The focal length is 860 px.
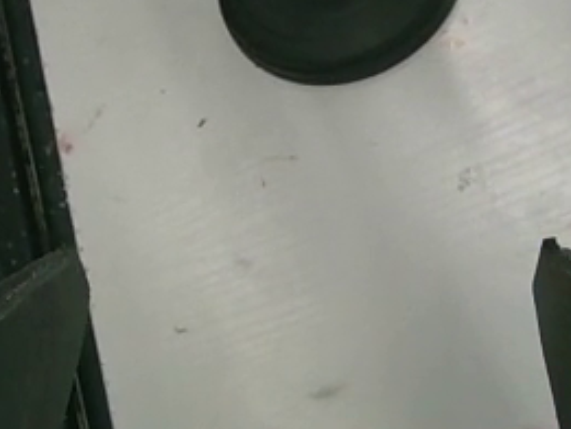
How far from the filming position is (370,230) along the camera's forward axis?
33.2 cm

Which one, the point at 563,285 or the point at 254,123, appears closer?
the point at 563,285

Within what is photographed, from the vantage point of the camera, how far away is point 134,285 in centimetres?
35.8

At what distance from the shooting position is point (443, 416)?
300mm

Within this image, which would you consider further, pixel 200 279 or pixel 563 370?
pixel 200 279

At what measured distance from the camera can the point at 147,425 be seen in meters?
0.337

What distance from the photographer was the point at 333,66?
1.148 feet

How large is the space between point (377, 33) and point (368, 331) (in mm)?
119

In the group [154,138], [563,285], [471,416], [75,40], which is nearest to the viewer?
[563,285]

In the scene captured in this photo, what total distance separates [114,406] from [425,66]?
0.182 meters

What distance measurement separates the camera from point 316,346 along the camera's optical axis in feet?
1.063

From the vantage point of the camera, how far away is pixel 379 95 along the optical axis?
1.145 feet

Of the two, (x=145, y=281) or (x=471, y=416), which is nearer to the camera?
(x=471, y=416)

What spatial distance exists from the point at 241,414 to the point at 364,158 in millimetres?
109

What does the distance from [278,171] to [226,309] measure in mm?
59

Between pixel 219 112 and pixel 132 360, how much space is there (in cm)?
10.9

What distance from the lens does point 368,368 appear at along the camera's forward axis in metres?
0.315

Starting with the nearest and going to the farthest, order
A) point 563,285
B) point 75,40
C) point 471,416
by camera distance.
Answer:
point 563,285 → point 471,416 → point 75,40

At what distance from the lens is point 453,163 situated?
32.9 cm

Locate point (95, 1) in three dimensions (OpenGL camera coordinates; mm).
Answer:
(-92, 104, -418)

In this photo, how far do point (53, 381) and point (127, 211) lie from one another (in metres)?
0.238

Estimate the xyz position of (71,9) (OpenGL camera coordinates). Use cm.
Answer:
(-10.4, 10.0, -42.1)

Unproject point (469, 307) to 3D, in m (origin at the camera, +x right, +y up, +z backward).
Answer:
(0.066, -0.033, -0.309)
